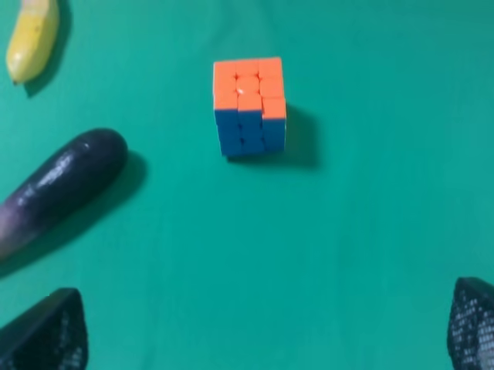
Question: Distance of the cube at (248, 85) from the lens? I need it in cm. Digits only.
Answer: 38.7

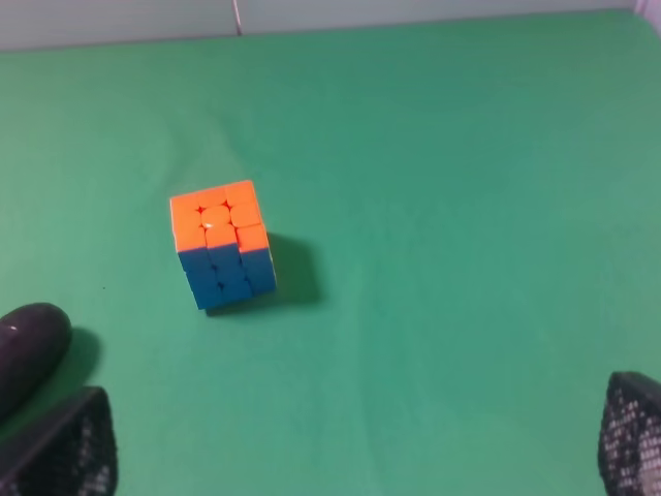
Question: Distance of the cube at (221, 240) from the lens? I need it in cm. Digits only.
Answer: 40.2

